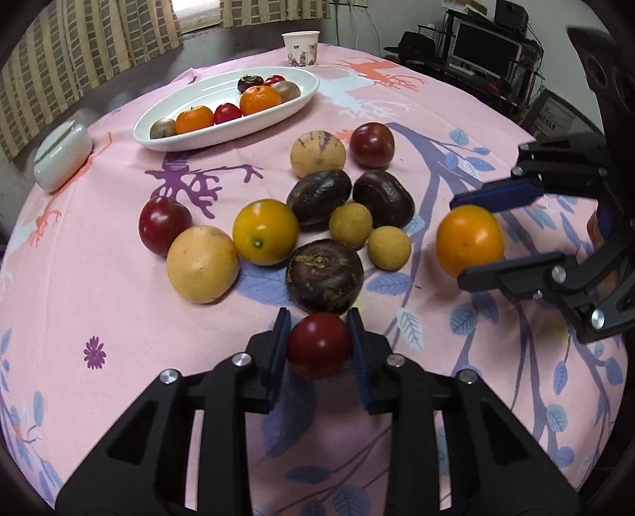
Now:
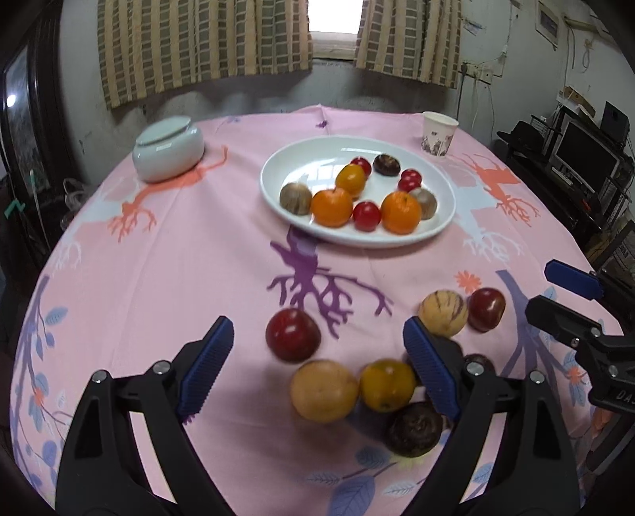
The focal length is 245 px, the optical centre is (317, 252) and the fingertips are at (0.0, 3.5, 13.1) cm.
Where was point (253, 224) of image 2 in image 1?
[131, 168]
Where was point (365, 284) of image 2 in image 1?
[234, 166]
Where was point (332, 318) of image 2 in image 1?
[203, 202]
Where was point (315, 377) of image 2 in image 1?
[179, 242]
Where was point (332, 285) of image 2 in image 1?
[200, 176]
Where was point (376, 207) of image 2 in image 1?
[234, 107]
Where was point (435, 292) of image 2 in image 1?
[297, 137]
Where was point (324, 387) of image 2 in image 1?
[188, 247]
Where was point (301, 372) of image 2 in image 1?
[170, 249]
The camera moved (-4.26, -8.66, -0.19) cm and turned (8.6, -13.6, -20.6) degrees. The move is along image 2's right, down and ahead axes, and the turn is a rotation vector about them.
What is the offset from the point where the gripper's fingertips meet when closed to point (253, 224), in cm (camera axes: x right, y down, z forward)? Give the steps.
Match in image 1: (131, 168)
Lens distortion: too large to triangulate
Estimated depth ~ 25.9 cm
Right of the camera ~ -7.0 cm
Down from the camera ~ -3.0 cm
From the fingertips = (right, down, depth) - fingertips = (-7.0, -3.0, 25.9) - (0.0, 3.5, 13.1) = (-7.0, -6.5, 12.8) cm
If I closed now, would that point be between the fingertips? no
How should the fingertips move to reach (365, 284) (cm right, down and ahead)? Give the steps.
Match in image 1: (234, 166)
Lens distortion: too large to triangulate
Estimated depth ~ 21.9 cm
Right of the camera = (x - centre x) * depth / focal length = (365 - 317) * 21.9 / 245 = 4.3 cm
Down from the camera = (y - centre y) * depth / focal length = (284 - 252) * 21.9 / 245 = 2.9 cm
From the fingertips = (right, down, depth) - fingertips = (4.3, 2.9, 21.9) - (0.0, 3.5, 13.1) = (4.3, -0.6, 8.8) cm
If I closed now, would that point be between the fingertips? no
